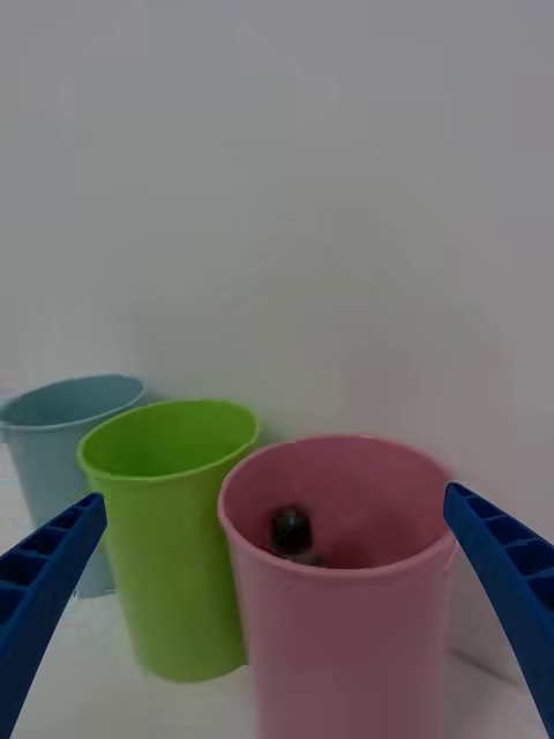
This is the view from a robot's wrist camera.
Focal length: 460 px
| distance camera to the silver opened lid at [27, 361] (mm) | not in frame |
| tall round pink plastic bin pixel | [346, 612] |
